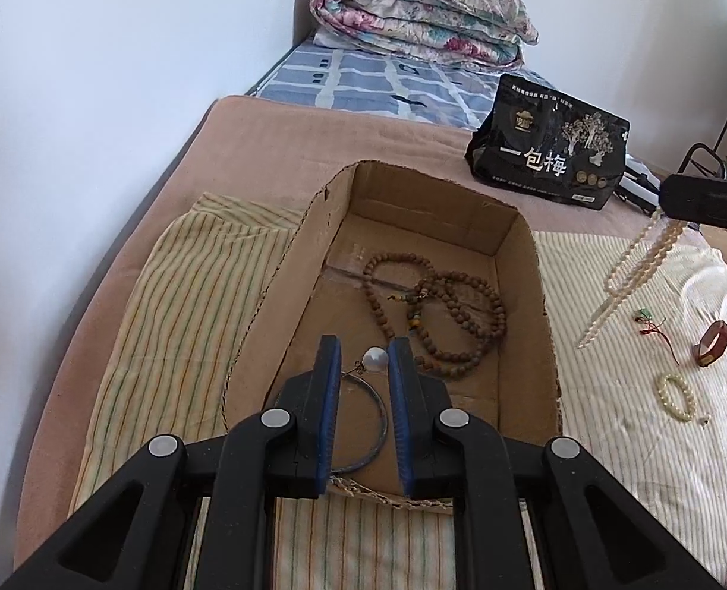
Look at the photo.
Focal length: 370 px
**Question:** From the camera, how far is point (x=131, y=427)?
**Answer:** 19.9 cm

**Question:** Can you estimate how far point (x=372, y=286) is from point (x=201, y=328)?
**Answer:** 14.3 cm

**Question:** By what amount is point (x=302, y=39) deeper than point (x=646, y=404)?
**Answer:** 78.0 cm

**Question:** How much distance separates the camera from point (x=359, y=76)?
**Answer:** 80.1 cm

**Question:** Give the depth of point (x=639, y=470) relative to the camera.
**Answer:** 22.3 cm

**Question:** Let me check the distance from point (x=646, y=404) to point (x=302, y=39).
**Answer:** 136.8 cm

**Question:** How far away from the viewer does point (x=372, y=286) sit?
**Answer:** 31.0 cm

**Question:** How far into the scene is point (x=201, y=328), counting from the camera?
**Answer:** 25.8 cm

